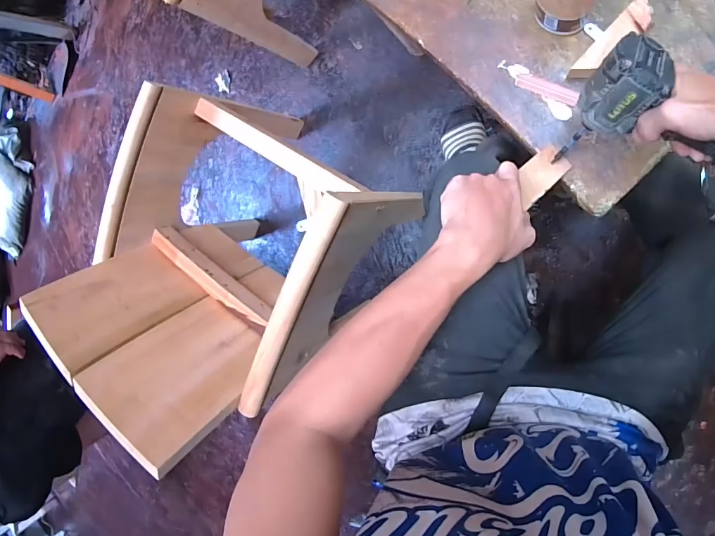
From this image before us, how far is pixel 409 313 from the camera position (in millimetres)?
360

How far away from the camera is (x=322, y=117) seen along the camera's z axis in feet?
3.798

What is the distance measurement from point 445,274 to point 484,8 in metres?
0.373

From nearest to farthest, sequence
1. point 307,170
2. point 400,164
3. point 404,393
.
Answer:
point 404,393, point 307,170, point 400,164

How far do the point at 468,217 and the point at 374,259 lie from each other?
0.750m

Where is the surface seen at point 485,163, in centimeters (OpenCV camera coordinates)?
(16.0, -13.4, 52.4)

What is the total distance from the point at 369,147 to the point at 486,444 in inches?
34.98

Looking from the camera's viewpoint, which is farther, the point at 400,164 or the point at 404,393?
the point at 400,164

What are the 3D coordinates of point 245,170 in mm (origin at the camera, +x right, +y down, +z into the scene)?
(-359, -293, 1295)

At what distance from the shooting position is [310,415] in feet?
1.114

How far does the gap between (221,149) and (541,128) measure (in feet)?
3.617

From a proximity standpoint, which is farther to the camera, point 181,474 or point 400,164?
point 181,474

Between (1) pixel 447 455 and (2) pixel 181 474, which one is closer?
(1) pixel 447 455

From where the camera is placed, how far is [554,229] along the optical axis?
0.962 meters

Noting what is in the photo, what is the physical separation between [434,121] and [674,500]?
1359 millimetres

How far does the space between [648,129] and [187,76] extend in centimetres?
151.7

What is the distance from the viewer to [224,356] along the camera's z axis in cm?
71.3

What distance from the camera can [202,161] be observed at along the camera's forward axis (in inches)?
53.85

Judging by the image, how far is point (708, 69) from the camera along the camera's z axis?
38.0 cm

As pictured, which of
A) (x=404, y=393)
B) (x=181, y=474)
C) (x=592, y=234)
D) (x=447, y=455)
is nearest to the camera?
(x=447, y=455)

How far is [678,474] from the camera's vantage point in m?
0.925

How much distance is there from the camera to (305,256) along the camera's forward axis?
56.6 cm

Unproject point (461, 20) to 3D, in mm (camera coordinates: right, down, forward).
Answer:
(119, -327, 491)
